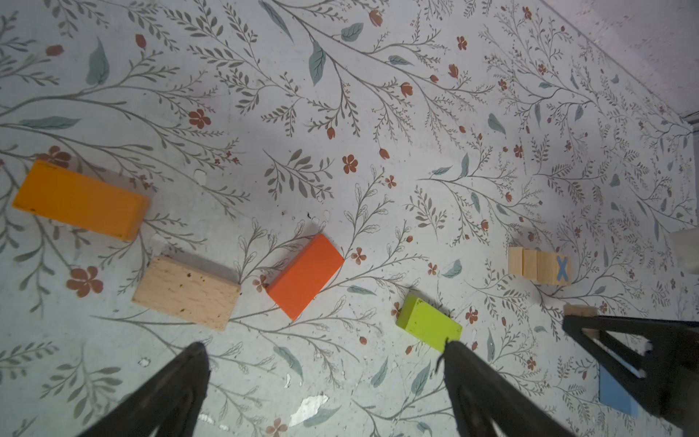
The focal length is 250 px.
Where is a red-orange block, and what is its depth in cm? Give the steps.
Position in the image: (311, 269)
Endpoints: (291, 262), (320, 289)
Span in the image = √((320 − 291)² + (289 − 262)²) = 40 px
Physical span ≈ 3.1 cm
Depth = focal length × physical span ÷ span in the image = 250 × 3.1 ÷ 40 = 19.4 cm
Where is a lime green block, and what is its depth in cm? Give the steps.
Position in the image: (421, 319)
Endpoints: (419, 339), (438, 310)
Span in the image = √((438 − 419)² + (339 − 310)²) = 35 px
Physical span ≈ 3.0 cm
Depth = focal length × physical span ÷ span in the image = 250 × 3.0 ÷ 35 = 21.4 cm
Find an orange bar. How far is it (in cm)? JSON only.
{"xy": [59, 195], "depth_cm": 14.6}
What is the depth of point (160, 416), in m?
0.070
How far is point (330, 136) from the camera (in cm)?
22.5
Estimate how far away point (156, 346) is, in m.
0.167
